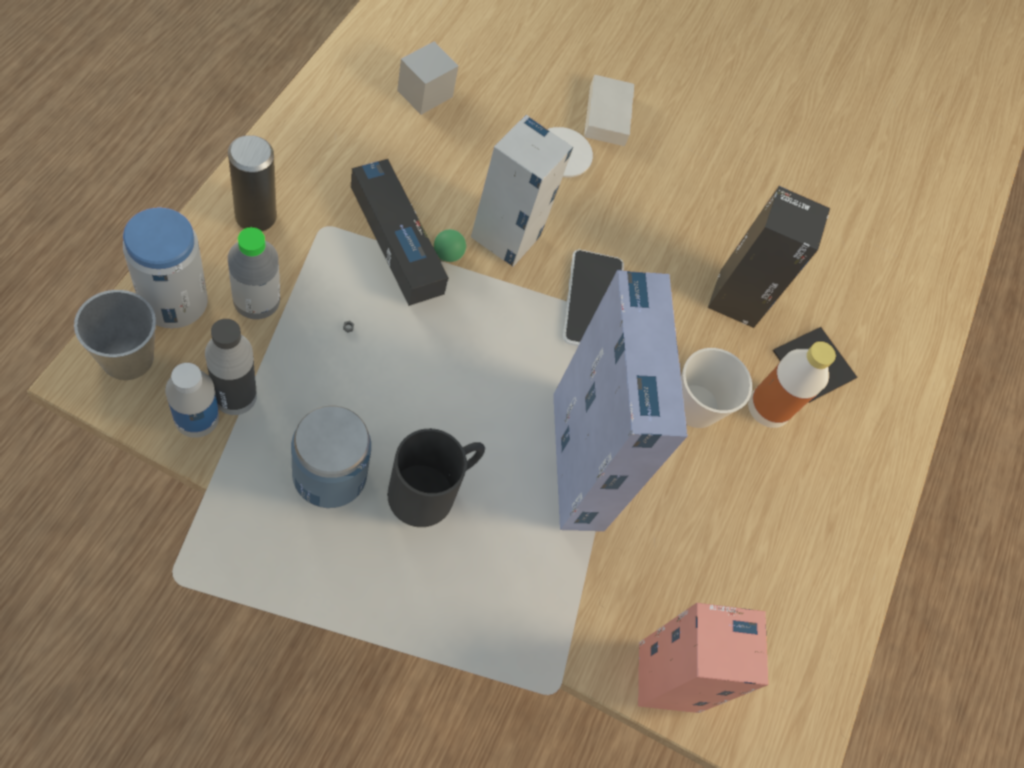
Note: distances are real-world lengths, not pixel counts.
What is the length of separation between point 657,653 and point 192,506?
1.123 metres

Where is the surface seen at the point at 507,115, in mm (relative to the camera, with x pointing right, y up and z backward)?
(-7, 388, -1441)

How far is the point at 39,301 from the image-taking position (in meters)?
2.013

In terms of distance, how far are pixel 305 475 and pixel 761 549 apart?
0.557m

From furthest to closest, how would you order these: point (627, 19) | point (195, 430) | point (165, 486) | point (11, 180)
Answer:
1. point (11, 180)
2. point (165, 486)
3. point (627, 19)
4. point (195, 430)

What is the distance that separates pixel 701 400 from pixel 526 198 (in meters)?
0.345

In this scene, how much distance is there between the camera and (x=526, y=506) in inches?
46.62

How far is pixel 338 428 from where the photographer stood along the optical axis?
1066 mm

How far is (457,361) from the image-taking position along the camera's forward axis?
1252 mm

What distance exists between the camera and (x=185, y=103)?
2.289 meters

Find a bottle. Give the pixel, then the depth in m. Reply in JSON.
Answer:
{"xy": [791, 385], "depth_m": 1.201}

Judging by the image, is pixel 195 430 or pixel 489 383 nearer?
pixel 195 430

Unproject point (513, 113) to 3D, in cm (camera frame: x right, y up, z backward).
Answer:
(0.2, 39.2, -144.5)

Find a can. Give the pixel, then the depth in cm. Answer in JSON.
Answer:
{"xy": [253, 182], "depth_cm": 118.3}

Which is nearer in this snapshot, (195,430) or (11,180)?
(195,430)

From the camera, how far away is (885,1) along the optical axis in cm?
170.5

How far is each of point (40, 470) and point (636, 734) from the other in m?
1.219

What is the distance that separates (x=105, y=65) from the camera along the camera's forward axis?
7.527 feet

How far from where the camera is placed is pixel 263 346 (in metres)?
1.212
